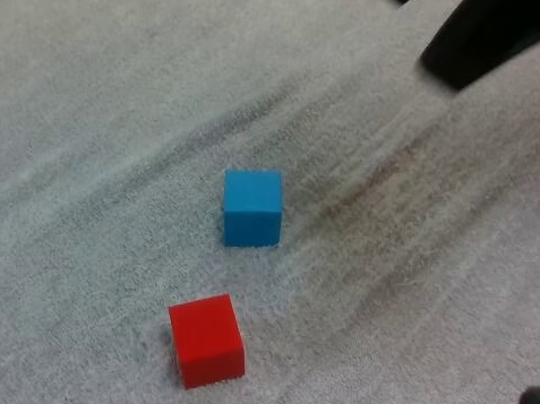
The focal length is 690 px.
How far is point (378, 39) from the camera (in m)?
0.59
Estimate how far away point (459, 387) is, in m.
0.41
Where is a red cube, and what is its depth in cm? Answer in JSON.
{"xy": [207, 340], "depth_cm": 39.1}
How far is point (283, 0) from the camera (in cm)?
63.0
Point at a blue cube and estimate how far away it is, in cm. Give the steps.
Pixel: (253, 206)
Edge pixels: (253, 170), (253, 246)
Span in the image = 246 - 170 = 76 px
True span ~ 5.1 cm
Depth = focal length * true span / span in the image = 690 * 5.1 / 76 = 46.3 cm
